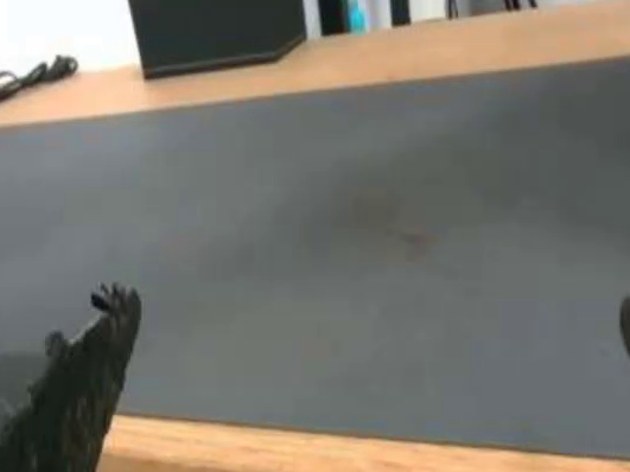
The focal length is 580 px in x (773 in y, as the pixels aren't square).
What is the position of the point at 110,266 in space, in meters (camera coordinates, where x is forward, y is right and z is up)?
(0.369, -0.128, -0.015)

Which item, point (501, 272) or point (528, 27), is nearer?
point (501, 272)

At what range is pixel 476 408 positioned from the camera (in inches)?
8.44

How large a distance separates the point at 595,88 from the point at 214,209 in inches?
11.80

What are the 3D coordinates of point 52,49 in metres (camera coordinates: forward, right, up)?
(1.025, -0.445, 0.236)

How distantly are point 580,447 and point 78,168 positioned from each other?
1.590 feet

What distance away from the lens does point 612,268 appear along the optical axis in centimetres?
26.5

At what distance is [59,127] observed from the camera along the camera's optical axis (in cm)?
69.5

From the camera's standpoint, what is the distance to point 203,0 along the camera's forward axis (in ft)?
2.515

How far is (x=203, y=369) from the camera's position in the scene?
0.879ft

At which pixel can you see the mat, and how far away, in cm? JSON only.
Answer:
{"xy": [354, 182], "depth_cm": 40.0}

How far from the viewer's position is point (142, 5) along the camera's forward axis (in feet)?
2.602

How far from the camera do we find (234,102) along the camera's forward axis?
2.065 feet

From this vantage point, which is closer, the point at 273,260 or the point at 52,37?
the point at 273,260

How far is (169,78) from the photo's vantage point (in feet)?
2.688

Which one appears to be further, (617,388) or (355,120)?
(355,120)

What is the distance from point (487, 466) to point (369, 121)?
1.077 feet

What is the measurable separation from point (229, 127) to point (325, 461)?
0.387 meters
